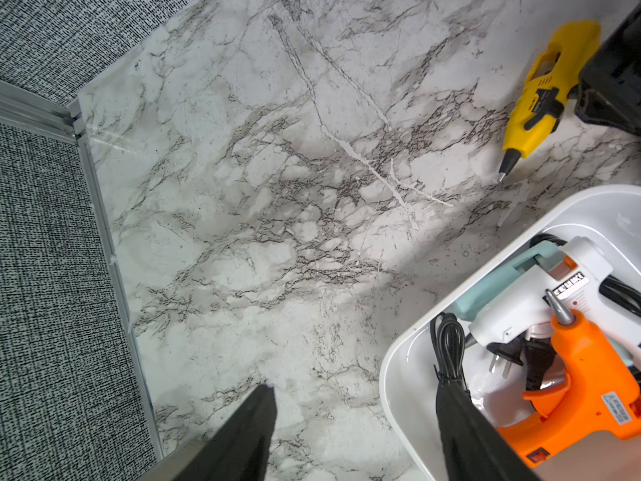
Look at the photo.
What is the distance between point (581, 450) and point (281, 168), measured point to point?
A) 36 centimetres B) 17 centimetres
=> A
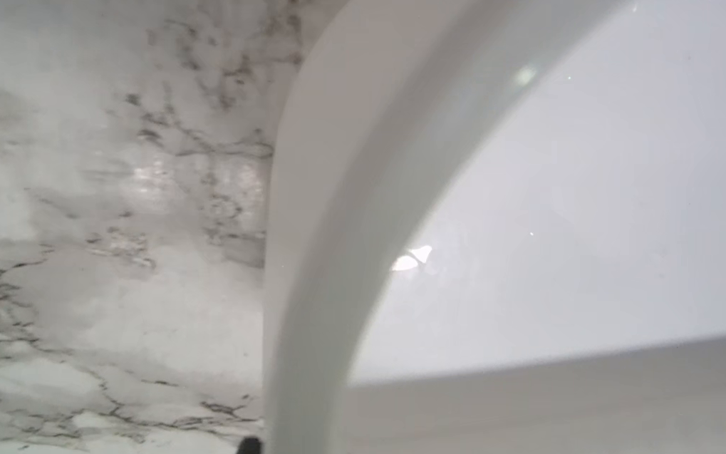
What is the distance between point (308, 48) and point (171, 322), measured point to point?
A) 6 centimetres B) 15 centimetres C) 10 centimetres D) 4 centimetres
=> C
